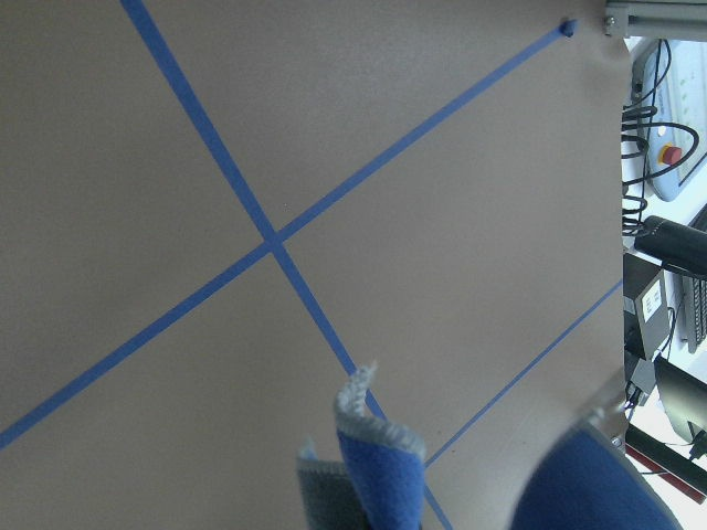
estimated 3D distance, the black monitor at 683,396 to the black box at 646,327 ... 13.4 cm
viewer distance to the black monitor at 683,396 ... 87.9 cm
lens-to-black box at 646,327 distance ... 94.8 cm
